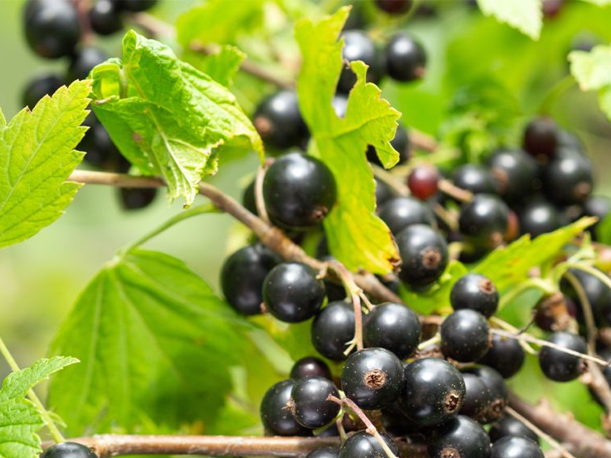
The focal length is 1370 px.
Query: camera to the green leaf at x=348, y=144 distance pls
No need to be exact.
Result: ~9 inches.
